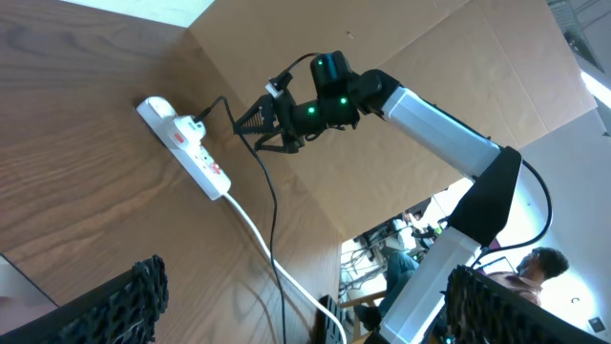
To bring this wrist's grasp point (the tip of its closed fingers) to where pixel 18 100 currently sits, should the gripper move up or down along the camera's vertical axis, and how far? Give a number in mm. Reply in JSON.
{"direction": "up", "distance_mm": 117}

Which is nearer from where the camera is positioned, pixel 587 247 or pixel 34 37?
pixel 34 37

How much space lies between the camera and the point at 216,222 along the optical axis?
0.541 metres

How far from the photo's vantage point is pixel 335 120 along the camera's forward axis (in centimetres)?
54.8

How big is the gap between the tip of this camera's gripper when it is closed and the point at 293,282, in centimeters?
56.6

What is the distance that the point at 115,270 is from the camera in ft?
1.124

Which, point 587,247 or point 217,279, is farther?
point 587,247

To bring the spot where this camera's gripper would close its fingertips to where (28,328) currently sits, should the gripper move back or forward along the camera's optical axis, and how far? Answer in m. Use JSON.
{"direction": "back", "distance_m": 0.036}

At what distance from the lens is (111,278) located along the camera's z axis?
334 mm

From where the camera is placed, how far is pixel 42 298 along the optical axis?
0.268 m

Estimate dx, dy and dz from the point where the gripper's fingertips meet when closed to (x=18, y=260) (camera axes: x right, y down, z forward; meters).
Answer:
(-0.257, 0.044, 0.178)

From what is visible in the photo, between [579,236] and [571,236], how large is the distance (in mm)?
71

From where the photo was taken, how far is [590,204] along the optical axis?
10.671 feet

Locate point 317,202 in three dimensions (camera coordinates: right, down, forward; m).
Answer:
(0.031, 0.097, 1.022)

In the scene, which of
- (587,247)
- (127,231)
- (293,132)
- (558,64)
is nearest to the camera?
(127,231)

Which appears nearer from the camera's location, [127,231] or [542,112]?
[127,231]

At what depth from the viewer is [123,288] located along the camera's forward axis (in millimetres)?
79

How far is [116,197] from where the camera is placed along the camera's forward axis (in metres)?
0.396

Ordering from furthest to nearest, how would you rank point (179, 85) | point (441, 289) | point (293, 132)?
point (179, 85)
point (293, 132)
point (441, 289)

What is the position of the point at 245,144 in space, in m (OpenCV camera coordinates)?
(-0.156, -0.070, 0.783)

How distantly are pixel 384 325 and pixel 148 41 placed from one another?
73.2cm

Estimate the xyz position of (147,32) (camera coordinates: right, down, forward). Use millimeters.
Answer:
(-365, -317, 699)

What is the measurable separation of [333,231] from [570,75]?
0.762 metres

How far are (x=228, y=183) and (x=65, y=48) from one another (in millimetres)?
325

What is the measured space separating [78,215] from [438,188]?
87.8 centimetres

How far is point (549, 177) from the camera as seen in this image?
3268 mm

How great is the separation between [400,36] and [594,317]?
461.3 cm
